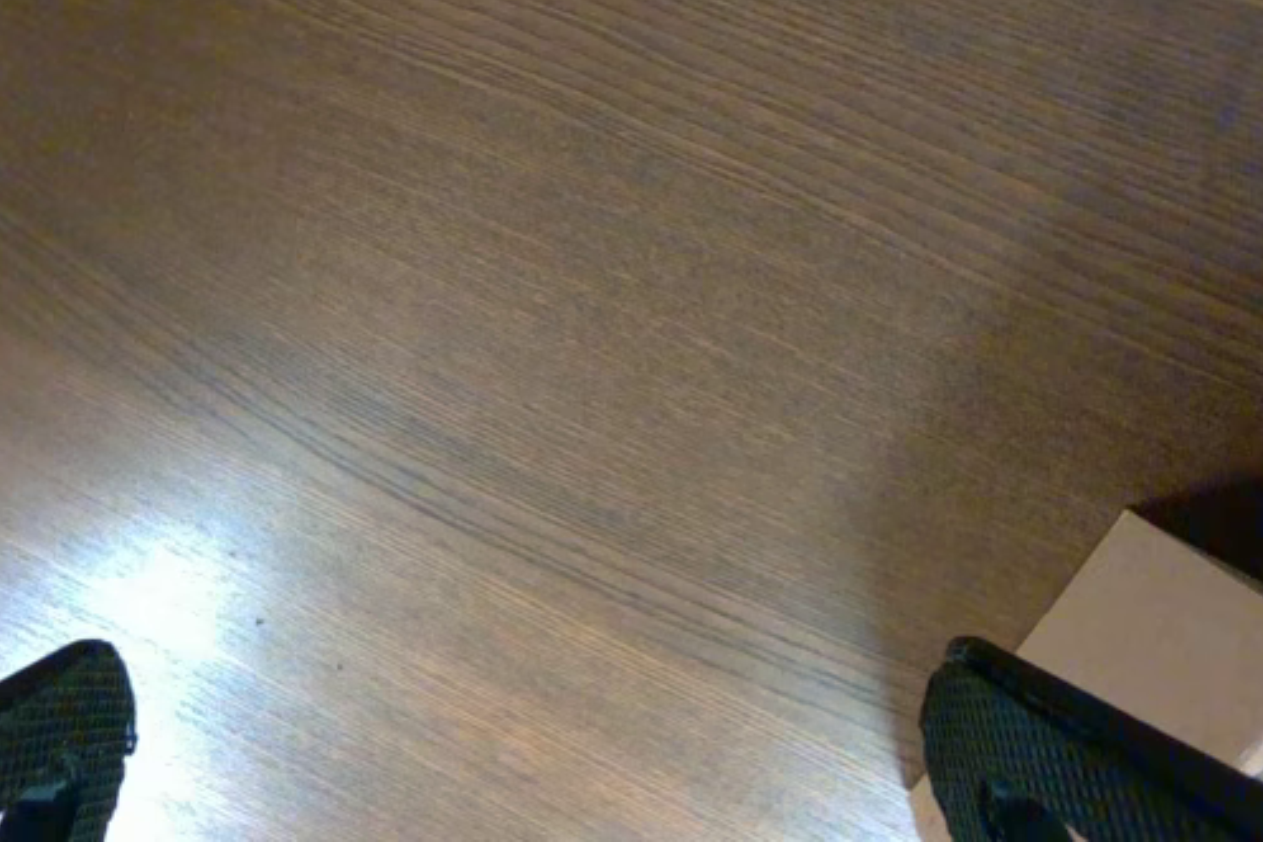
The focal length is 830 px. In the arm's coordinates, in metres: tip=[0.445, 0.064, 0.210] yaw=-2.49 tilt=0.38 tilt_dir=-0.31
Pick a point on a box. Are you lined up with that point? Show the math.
Box: at (1226, 675)
Where the gripper would land: (672, 394)
Offset right in the image: about 0.145 m
Offset up in the image: about -0.052 m
Image right, in the arm's axes = (cos(yaw), sin(yaw)) = (cos(-2.49), sin(-2.49)) = (-0.795, -0.606)
Image up, in the arm's axes = (-sin(yaw), cos(yaw)) = (0.606, -0.795)
Move = offset right * image right + offset up * image up = 0.145 * (-0.795, -0.606) + (-0.052) * (0.606, -0.795) = (-0.147, -0.047) m
Goal = tip + move = (0.445, 0.064) + (-0.147, -0.047) = (0.298, 0.017) m
Length of the move = sqrt((-0.147)^2 + (-0.047)^2) = 0.154 m
Lined up (within 0.02 m)? 0.154 >= 0.02, so no
